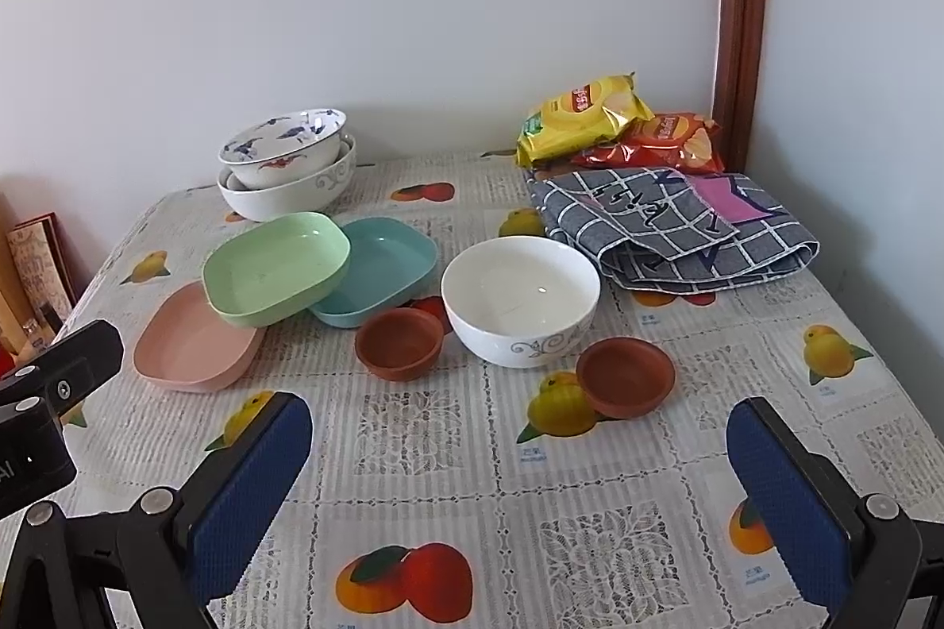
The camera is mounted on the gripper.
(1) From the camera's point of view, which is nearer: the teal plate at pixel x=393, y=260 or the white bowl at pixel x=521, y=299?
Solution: the white bowl
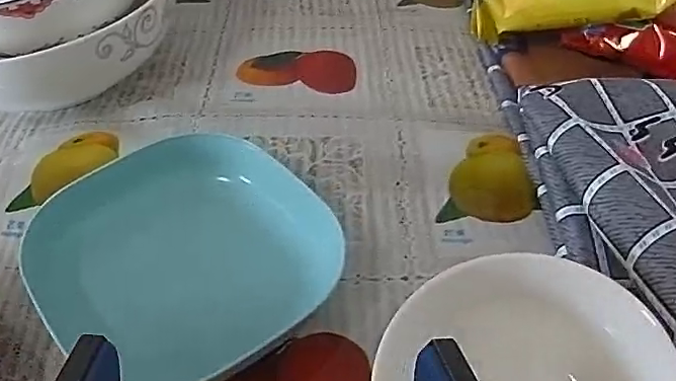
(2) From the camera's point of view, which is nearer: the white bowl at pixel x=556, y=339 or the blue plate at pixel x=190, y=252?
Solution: the white bowl
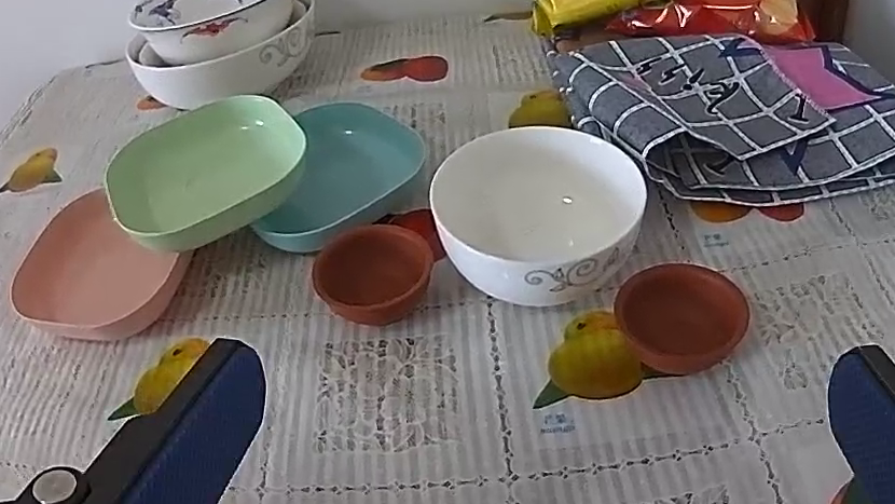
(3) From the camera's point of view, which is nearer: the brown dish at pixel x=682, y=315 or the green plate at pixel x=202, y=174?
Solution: the brown dish
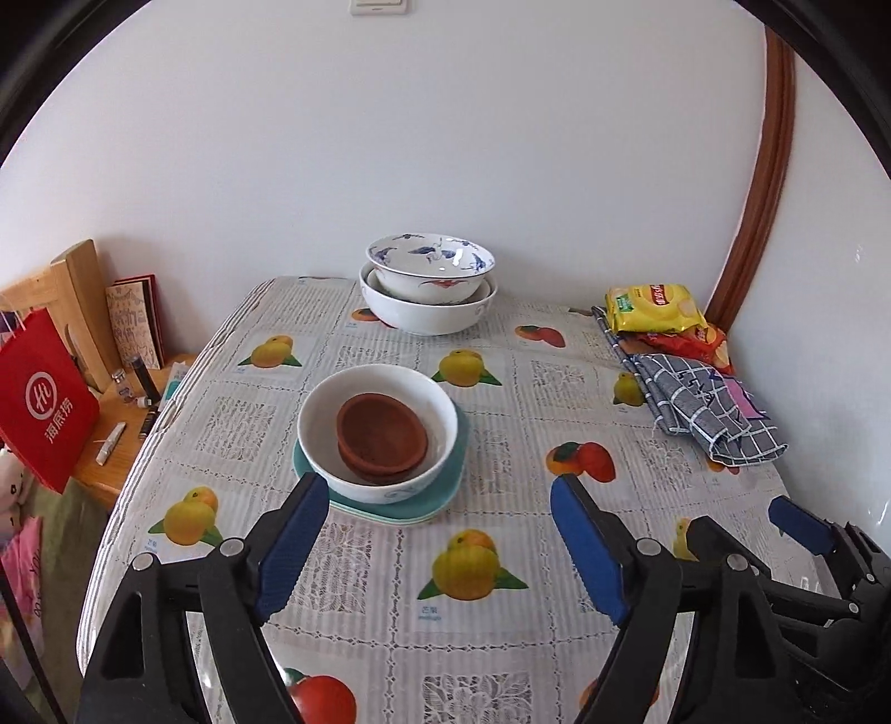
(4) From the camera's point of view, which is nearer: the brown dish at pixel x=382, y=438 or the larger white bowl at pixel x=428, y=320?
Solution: the brown dish
